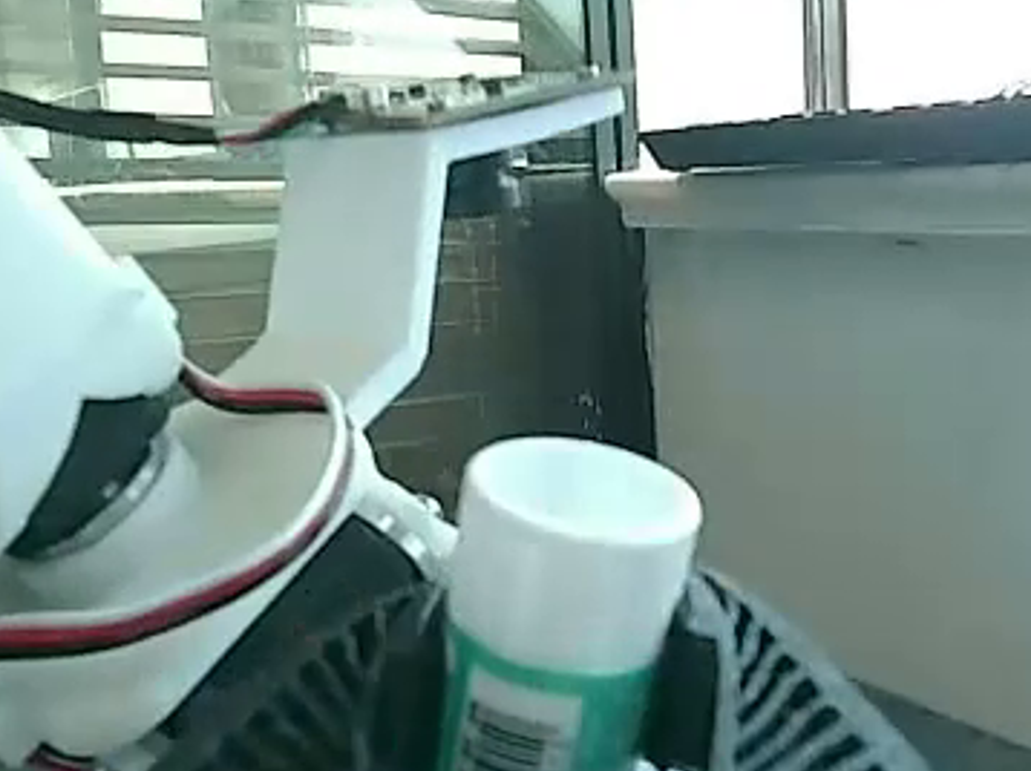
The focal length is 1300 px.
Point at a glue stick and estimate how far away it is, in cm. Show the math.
Pixel: (577, 530)
Edges: (441, 738), (635, 768)
Size in pixels = √((635 − 441)² + (768 − 738)²) = 196 px
Real size ≈ 1.8 cm
Distance = focal length × real size ÷ size in pixels = 1300 × 1.8 ÷ 196 = 11.9 cm
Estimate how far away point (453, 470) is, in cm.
72.1
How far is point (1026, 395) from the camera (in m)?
0.542
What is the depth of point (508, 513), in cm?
11.6
